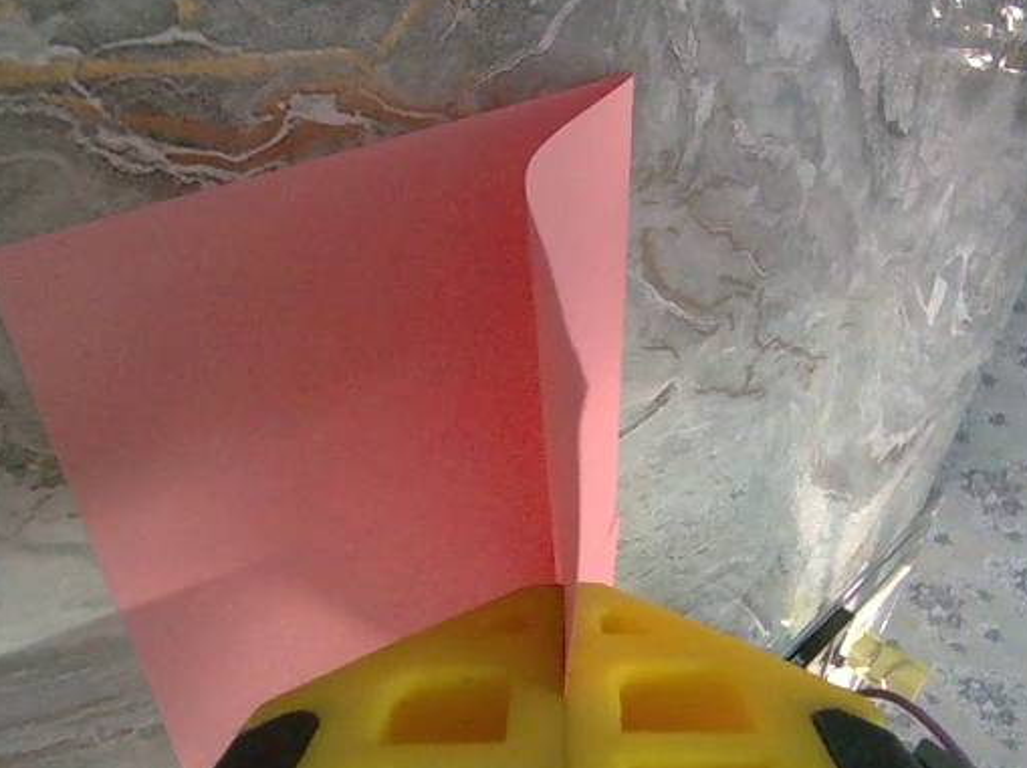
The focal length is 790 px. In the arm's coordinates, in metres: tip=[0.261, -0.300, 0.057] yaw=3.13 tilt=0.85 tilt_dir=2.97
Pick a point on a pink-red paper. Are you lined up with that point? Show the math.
Pink-red paper: at (325, 381)
Going straight down, the gripper lands at: (355, 474)
Gap right in the picture ≈ -0.001 m
Gap up in the picture ≈ 0.017 m
Picture right, in the arm's axes = (cos(yaw), sin(yaw)) = (cos(3.13), sin(3.13)) = (-1.000, 0.012)
Picture up, in the arm's axes = (-sin(yaw), cos(yaw)) = (-0.012, -1.000)
Move = gap right × picture right + gap up × picture up = -0.001 × (-1.000, 0.012) + 0.017 × (-0.012, -1.000) = (0.001, -0.017) m
Goal = tip + move = (0.261, -0.300) + (0.001, -0.017) = (0.262, -0.317) m
Distance to move = √(0.001² + (-0.017)²) = 0.017 m
Lined up (within 0.02 m)? 0.017 < 0.02, so yes
